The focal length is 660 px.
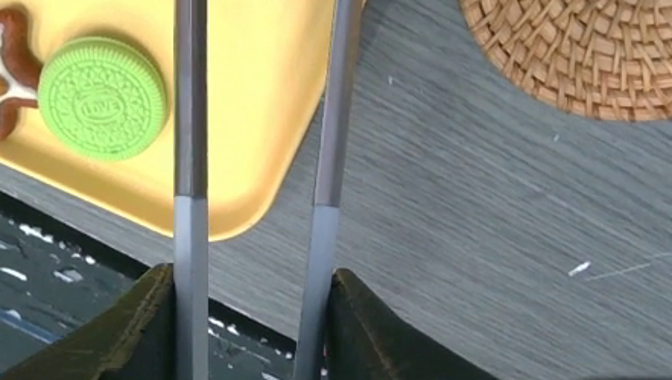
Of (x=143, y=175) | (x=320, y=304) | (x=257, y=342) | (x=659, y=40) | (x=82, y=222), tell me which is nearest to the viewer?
(x=320, y=304)

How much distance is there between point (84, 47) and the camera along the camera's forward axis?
8.30 inches

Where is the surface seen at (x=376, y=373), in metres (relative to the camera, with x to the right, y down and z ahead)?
(0.005, 0.024, 0.086)

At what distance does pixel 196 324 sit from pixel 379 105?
11.8cm

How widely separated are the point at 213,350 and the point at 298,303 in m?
0.053

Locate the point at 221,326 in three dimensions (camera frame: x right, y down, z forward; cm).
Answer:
(-5.1, 6.0, 28.7)

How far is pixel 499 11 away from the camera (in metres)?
0.199

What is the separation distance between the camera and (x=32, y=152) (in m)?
0.243

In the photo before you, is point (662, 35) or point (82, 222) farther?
point (82, 222)

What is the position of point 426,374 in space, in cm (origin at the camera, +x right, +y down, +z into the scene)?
(1.1, 2.4, 8.6)

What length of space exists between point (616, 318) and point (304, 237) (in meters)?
0.120

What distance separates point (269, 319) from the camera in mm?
282

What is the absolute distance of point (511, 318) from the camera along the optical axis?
0.863ft

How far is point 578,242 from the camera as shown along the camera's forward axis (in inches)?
9.52

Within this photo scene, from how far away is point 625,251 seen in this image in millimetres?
241

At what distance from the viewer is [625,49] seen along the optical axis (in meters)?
0.200

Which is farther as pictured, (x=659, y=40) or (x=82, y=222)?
(x=82, y=222)

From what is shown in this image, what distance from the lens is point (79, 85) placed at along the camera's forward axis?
21.6 centimetres

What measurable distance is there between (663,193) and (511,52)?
0.073 metres

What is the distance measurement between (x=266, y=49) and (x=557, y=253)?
12.6 centimetres

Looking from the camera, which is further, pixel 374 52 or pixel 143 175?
pixel 143 175

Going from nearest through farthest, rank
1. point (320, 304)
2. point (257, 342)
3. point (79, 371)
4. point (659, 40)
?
point (79, 371) → point (320, 304) → point (659, 40) → point (257, 342)

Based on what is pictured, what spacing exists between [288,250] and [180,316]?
134 mm
